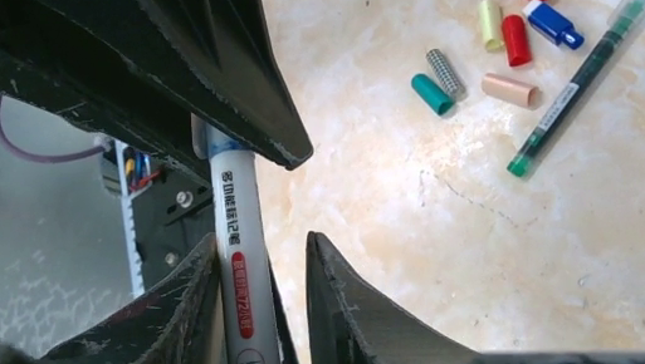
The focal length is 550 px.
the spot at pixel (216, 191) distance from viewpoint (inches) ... 5
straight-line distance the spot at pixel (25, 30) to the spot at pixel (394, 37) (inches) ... 12
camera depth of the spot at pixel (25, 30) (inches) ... 4
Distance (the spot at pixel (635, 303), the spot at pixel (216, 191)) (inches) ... 9
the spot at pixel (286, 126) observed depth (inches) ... 6
